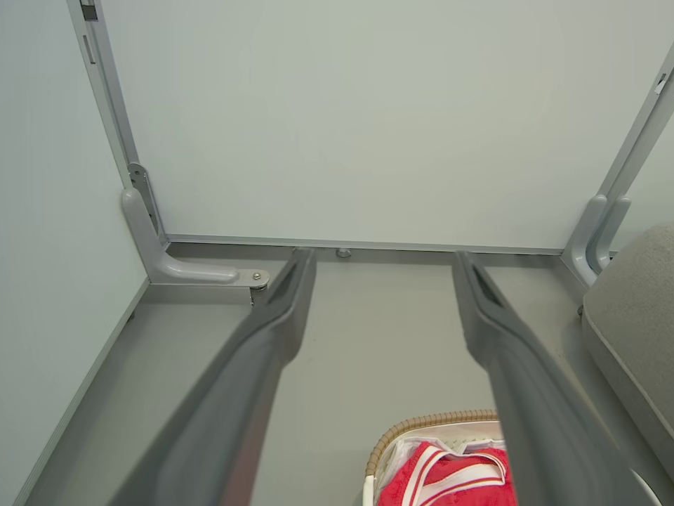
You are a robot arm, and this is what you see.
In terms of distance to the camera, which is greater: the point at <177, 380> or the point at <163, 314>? point at <163, 314>
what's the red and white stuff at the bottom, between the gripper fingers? red and white fabric
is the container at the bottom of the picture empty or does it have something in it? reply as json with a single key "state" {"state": "has something in it"}
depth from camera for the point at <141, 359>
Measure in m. 0.604
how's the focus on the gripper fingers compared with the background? the gripper fingers look a bit blurry, while the background is sharper.
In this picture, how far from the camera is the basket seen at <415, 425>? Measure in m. 0.380
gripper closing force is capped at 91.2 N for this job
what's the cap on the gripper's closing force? the closing force is capped at 91.2 N.
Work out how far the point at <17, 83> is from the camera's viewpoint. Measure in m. 0.342
